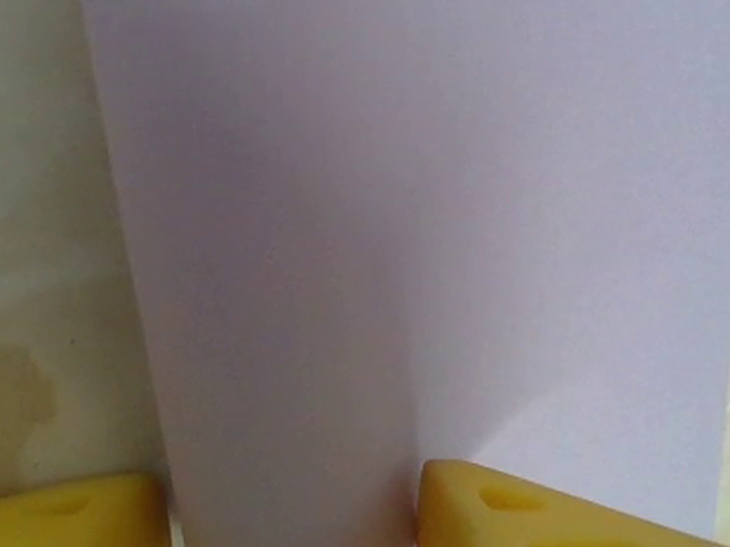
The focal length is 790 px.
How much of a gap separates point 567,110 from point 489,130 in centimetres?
1.2

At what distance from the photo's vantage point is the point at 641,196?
0.364 ft

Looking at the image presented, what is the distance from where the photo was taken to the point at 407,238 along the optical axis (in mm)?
94

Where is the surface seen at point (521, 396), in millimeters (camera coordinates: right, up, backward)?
(21, -17, -112)

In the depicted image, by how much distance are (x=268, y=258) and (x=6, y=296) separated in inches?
1.09

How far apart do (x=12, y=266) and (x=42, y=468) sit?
0.92 inches

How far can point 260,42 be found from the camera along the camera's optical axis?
3.06 inches

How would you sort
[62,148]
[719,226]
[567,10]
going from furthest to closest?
[719,226], [567,10], [62,148]

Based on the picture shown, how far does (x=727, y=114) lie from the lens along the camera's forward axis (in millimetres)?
114

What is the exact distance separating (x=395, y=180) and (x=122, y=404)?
39 mm

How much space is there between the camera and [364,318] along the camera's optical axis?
9.5 cm

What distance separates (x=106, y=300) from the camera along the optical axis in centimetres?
8.0

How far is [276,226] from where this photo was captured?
0.280ft

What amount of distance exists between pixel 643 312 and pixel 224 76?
0.238 ft

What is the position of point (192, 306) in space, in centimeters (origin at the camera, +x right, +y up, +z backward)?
(-1.9, -0.4, -8.4)

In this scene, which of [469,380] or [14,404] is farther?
[469,380]

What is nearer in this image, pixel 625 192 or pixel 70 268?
pixel 70 268

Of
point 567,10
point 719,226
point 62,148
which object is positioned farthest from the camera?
point 719,226

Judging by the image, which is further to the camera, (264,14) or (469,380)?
(469,380)

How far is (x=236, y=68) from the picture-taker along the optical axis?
7.7 centimetres

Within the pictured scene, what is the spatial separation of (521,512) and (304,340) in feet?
0.10

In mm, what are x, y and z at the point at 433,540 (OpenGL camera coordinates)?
(7, -29, -90)

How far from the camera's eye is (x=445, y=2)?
86 millimetres
